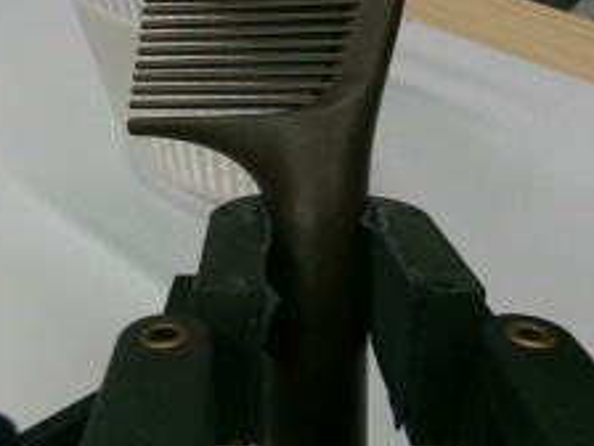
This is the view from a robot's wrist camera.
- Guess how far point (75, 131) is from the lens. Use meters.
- 0.300 m, roughly.
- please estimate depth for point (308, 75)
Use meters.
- The camera is 0.083 m from point (308, 75).
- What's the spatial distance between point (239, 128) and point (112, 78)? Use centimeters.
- Looks like 17.5 cm.
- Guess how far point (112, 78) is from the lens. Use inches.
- I'd estimate 9.3 in.
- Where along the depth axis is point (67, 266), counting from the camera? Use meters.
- 0.248 m from the camera.
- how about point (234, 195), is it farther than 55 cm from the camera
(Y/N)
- N
